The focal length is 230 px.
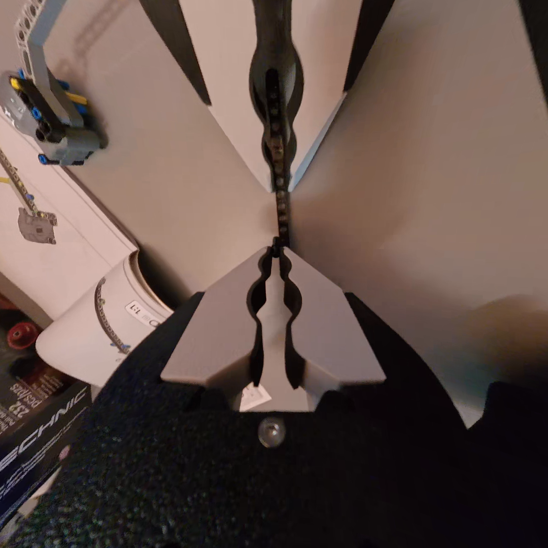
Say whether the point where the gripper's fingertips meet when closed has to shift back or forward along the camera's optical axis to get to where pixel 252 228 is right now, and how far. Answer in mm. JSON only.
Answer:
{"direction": "forward", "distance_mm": 23}

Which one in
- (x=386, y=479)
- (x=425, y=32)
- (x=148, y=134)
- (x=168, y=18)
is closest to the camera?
(x=386, y=479)

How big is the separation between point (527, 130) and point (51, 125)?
10.97 inches

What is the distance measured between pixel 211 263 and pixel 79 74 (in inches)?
6.07

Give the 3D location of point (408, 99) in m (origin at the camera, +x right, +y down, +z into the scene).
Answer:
(0.081, -0.105, 0.139)

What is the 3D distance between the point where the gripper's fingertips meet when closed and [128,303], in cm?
11.9

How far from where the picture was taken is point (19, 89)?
0.128 metres

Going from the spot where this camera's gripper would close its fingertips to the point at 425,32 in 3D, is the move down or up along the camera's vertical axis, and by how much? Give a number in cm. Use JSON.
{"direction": "up", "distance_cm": 12.0}

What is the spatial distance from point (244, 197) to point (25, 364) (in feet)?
0.819

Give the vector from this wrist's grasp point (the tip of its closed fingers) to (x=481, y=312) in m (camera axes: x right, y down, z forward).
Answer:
(0.157, 0.043, 0.021)

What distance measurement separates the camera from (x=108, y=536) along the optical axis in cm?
3.7

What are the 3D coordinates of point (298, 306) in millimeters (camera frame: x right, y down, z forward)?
(10, 13, 93)

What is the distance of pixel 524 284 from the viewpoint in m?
0.164

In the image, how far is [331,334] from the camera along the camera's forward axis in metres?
0.078

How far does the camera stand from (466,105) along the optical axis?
13.6cm

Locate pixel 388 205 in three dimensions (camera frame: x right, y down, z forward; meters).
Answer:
(0.079, -0.047, 0.159)

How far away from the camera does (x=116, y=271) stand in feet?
0.583

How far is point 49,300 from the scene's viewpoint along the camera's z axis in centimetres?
21.8

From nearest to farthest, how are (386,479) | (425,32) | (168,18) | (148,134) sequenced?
(386,479), (168,18), (425,32), (148,134)

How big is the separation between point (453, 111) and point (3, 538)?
1085 millimetres

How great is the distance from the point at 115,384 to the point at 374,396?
0.230 feet

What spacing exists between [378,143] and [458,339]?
0.161m

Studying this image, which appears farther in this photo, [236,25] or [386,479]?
[236,25]

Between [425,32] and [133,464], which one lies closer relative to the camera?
[133,464]

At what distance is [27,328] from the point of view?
0.225 m

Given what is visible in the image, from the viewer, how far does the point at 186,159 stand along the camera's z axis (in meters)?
0.166

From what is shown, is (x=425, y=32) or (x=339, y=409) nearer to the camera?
(x=339, y=409)
